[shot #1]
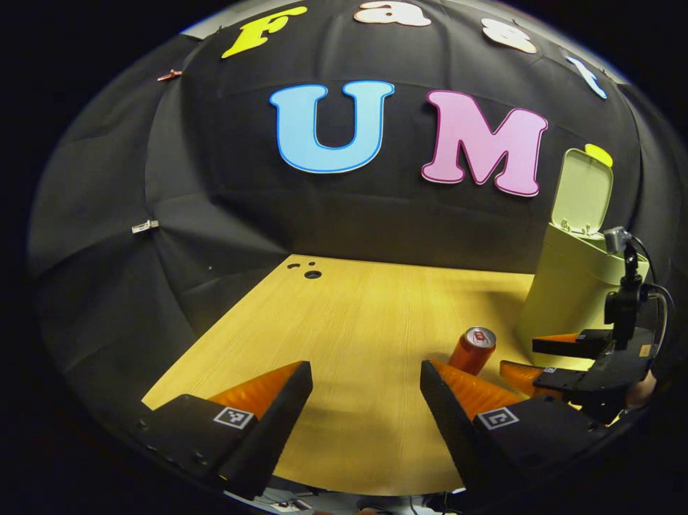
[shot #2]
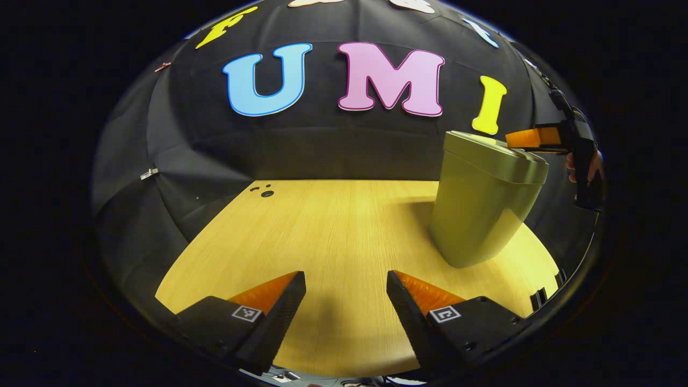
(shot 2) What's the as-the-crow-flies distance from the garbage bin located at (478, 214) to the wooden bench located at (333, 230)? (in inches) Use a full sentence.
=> In the real scene, the garbage bin located at (478, 214) and the wooden bench located at (333, 230) are separated by 13.4 inches, point to point.
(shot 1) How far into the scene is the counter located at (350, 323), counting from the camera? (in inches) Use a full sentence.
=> The counter located at (350, 323) appears at a camera distance of 19.0 inches.
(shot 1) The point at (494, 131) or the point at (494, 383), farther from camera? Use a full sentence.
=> Of the point at (494, 131) and the point at (494, 383), the more remote from the camera is the point at (494, 131).
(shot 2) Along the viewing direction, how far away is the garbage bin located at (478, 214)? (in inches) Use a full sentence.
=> Relative to the camera, the garbage bin located at (478, 214) sits at a depth of 8.8 inches.
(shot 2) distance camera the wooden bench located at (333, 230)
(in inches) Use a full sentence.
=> The z-distance from the camera to the wooden bench located at (333, 230) is 17.3 inches.
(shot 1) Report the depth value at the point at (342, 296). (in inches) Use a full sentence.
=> Seen from the camera, the point at (342, 296) lies at a depth of 22.9 inches.
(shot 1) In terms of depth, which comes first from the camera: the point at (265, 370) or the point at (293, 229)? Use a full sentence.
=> Comparing the point at (265, 370) and the point at (293, 229), the smaller distance from the camera belongs to the point at (265, 370).
